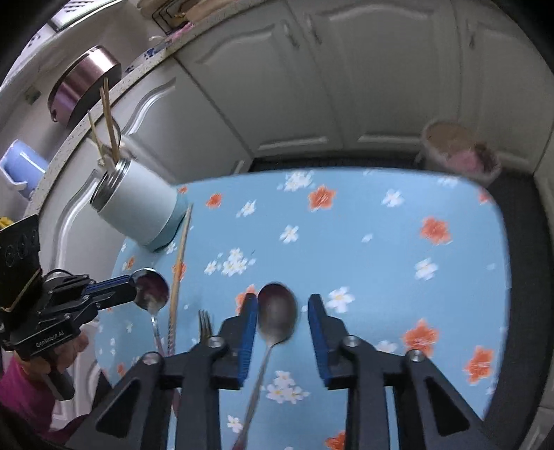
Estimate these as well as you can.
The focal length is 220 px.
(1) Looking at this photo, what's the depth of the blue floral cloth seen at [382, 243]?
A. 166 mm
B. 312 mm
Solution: A.
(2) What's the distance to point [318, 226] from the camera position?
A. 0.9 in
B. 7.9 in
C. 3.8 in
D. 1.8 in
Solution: B.
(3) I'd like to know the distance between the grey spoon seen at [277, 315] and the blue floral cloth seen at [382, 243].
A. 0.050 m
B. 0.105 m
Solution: B.
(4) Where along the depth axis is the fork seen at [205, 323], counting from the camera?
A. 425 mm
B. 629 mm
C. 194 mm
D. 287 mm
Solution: C.
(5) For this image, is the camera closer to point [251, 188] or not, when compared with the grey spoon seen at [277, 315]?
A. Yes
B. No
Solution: B.
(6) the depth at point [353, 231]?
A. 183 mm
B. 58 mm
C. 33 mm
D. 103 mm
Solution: A.
